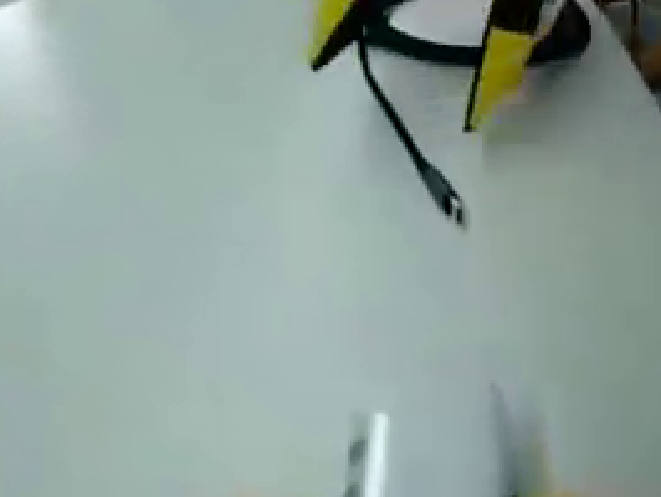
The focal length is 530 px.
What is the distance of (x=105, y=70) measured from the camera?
39.2 cm

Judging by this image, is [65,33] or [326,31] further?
[65,33]

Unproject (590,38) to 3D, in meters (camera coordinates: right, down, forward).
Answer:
(0.164, -0.139, 0.291)

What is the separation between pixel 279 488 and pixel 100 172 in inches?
8.37

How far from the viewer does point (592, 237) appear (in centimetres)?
18.2

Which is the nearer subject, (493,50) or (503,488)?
(503,488)

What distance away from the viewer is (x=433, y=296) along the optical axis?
17.8 cm

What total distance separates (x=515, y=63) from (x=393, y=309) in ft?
0.402

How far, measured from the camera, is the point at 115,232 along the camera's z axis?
0.239 meters

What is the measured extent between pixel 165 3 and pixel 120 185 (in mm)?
323

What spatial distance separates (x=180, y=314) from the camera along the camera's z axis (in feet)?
0.639

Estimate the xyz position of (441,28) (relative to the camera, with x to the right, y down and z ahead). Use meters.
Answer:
(0.071, -0.150, 0.330)

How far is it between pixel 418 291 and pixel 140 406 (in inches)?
4.19

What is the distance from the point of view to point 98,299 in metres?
0.210

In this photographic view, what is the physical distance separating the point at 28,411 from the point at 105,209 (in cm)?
11.2

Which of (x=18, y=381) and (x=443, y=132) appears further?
(x=443, y=132)

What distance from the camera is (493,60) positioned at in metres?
0.211

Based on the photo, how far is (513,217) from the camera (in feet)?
0.647

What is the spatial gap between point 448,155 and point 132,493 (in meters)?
0.188

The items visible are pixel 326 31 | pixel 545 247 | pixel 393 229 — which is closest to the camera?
pixel 545 247

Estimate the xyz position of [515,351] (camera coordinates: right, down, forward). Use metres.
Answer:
(0.058, 0.033, 0.157)

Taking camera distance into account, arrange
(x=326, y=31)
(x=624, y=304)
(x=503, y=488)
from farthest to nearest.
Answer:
(x=326, y=31), (x=624, y=304), (x=503, y=488)

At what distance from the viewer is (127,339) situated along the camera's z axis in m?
0.192
